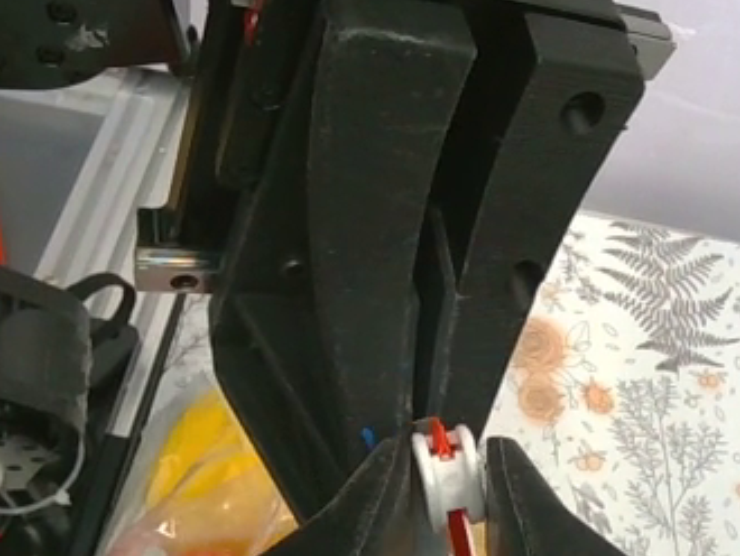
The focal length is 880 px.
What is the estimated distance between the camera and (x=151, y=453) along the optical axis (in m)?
0.514

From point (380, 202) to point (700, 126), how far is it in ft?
1.742

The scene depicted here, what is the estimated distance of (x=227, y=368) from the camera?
7.46 inches

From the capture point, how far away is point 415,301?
152 mm

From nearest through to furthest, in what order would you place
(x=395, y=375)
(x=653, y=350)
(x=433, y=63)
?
(x=433, y=63) → (x=395, y=375) → (x=653, y=350)

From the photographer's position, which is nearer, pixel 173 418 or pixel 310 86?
pixel 310 86

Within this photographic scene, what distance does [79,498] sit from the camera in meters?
0.496

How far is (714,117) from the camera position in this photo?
1.969ft

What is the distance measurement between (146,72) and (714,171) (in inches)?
16.87

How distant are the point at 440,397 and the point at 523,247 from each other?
0.030 m

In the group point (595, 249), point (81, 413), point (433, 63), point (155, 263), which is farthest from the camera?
point (595, 249)

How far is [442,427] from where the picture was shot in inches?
5.61

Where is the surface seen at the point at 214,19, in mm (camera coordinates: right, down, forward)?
(-26, -43, 154)

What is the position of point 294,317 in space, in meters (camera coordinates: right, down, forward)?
(-0.015, 0.008, 0.181)

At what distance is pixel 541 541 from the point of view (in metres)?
0.093

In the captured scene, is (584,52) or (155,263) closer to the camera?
(584,52)

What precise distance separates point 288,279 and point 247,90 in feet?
0.145

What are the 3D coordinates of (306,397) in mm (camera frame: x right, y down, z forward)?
(-12, 23, 172)

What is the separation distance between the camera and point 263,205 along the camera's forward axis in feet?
0.530

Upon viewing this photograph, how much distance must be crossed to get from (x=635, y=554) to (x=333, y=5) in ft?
1.479

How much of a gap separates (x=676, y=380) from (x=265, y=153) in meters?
0.475

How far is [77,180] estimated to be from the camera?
62.7 centimetres

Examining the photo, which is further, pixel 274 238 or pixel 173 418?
pixel 173 418
